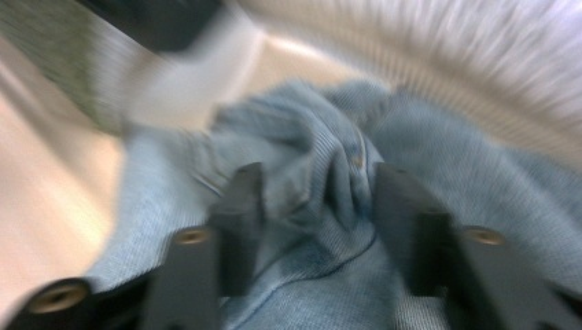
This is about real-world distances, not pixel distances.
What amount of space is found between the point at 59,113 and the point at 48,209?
0.278 feet

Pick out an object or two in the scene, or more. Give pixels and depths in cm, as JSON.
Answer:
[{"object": "denim garment", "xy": [472, 178], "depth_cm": 14.1}]

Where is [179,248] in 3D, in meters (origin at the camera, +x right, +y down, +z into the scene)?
(-0.023, 0.017, 0.062)

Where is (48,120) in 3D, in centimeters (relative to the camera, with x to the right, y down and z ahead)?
(-18.7, -3.4, 22.8)

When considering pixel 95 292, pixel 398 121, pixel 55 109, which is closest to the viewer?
pixel 95 292

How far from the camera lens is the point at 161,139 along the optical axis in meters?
0.175

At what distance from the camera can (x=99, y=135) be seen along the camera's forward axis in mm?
223

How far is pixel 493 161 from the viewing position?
0.139 metres

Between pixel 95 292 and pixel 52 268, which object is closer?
pixel 95 292

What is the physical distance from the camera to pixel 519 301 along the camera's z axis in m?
0.050

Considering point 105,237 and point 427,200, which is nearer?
point 427,200

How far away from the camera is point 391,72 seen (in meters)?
0.182

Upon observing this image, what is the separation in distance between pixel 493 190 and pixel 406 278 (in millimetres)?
89

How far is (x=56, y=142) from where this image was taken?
0.218 meters

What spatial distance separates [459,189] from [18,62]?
0.355m

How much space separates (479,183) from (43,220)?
25.0 centimetres

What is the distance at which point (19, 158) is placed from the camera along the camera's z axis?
21.1 cm

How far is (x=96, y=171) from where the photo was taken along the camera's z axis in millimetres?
207
